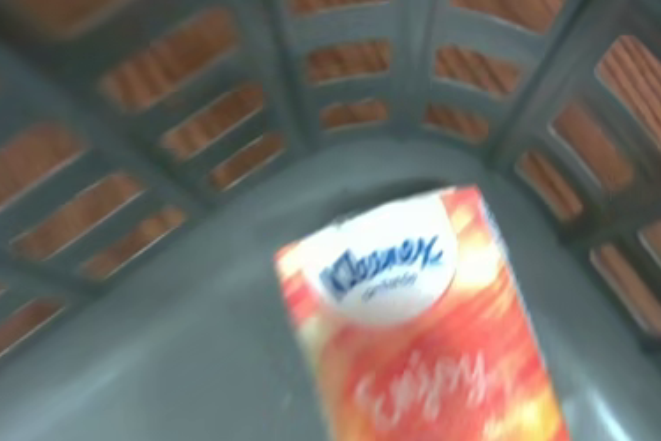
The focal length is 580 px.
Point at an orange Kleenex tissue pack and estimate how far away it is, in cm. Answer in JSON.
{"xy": [439, 404], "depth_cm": 13.4}
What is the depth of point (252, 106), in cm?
11.5
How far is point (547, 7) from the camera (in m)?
0.092
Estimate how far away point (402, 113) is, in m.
0.133
